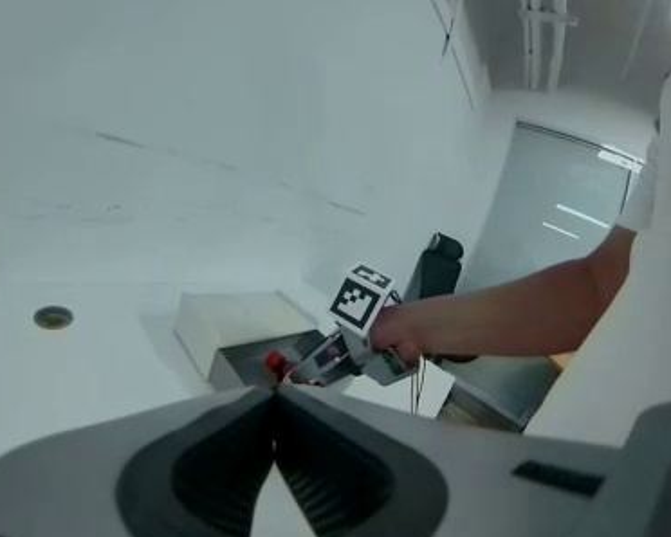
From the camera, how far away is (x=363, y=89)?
76.8cm

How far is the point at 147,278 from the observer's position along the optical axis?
0.481 metres

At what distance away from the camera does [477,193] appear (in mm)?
2091

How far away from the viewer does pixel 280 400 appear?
0.100 meters

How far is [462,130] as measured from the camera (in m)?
1.600

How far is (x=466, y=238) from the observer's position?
7.036 ft

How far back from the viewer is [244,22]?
40.8 cm

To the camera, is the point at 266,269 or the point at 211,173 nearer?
the point at 211,173

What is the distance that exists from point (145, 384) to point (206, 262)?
1.157ft

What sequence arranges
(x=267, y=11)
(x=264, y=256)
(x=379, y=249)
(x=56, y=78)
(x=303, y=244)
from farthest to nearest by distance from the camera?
(x=379, y=249) > (x=303, y=244) > (x=264, y=256) > (x=267, y=11) > (x=56, y=78)

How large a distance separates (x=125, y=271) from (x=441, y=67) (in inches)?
59.09

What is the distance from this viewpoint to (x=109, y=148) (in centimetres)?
32.8

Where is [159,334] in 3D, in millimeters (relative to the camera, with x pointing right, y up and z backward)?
(-284, -114, -382)

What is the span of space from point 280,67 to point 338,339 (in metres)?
0.585

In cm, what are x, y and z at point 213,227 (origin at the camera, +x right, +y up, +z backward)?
(-27.2, 9.2, -56.7)

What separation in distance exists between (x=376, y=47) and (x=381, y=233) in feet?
2.384

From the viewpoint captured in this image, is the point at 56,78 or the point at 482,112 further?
the point at 482,112

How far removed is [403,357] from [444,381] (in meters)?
0.372

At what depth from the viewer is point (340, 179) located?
850 millimetres

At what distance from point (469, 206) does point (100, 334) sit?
94.10 inches

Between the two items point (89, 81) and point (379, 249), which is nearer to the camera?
point (89, 81)

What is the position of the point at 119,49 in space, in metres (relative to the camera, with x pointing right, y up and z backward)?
(-0.323, 0.358, -0.268)

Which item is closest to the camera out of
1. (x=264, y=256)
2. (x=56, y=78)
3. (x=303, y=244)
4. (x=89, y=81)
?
(x=56, y=78)
